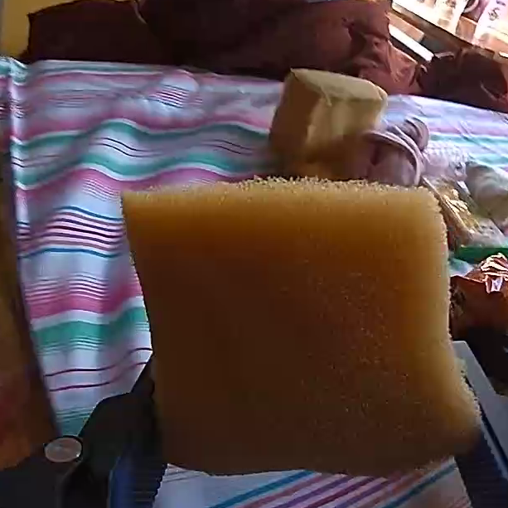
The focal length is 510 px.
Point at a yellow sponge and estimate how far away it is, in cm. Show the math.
Position in the image: (296, 302)
Opposite edges: (153, 351), (448, 301)
Size in pixels = √((448 − 153)² + (351 − 301)²) = 299 px
True size ≈ 5.5 cm
Distance = focal length × true size ÷ size in pixels = 510 × 5.5 ÷ 299 = 9.4 cm
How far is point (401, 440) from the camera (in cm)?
8.8
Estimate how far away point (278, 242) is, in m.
0.089
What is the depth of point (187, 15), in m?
0.530
